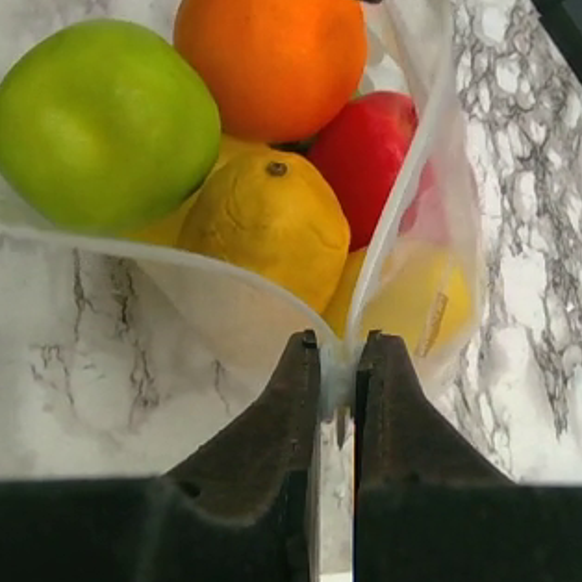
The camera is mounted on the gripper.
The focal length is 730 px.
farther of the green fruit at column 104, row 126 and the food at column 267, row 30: food
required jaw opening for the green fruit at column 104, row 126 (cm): 7
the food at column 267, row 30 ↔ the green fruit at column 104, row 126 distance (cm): 7
